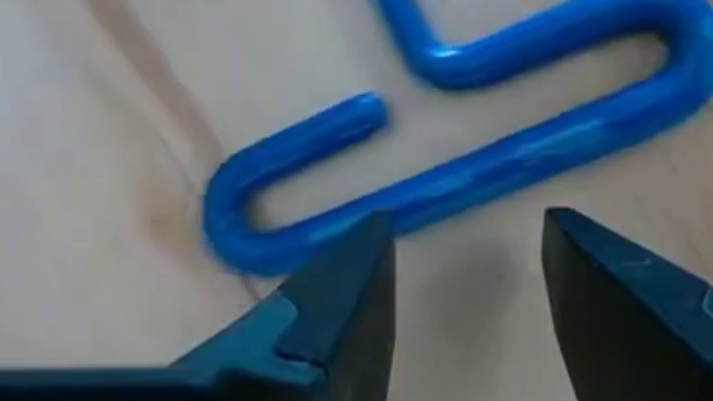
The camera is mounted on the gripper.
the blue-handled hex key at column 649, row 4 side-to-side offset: 1.2 in to the right
